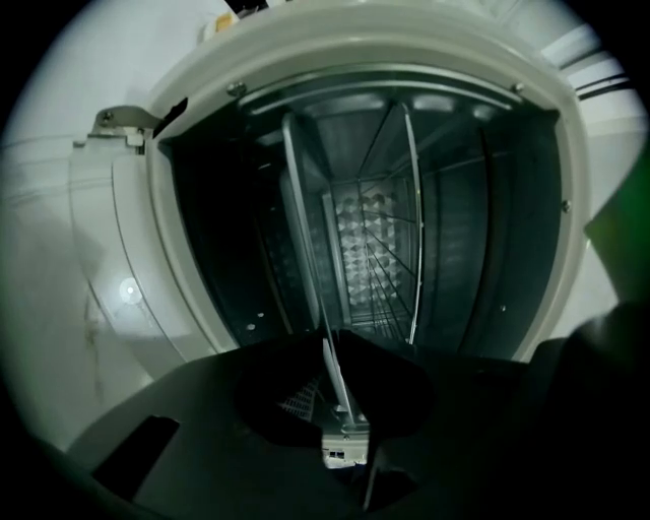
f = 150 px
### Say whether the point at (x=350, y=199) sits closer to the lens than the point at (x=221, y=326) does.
No.

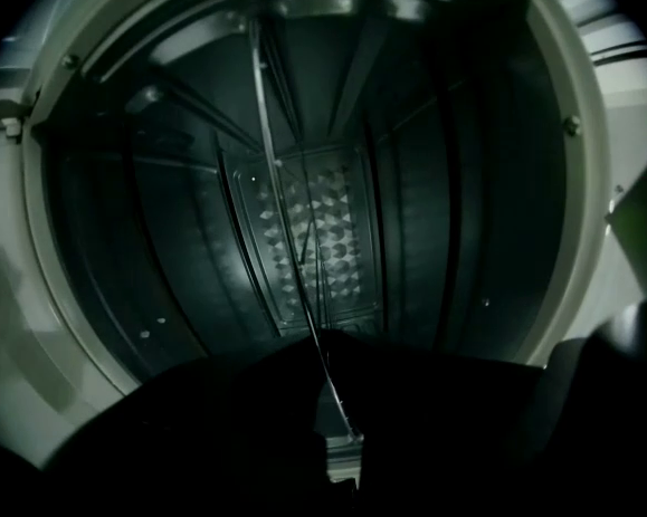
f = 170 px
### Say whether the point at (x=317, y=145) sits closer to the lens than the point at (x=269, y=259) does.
Yes.

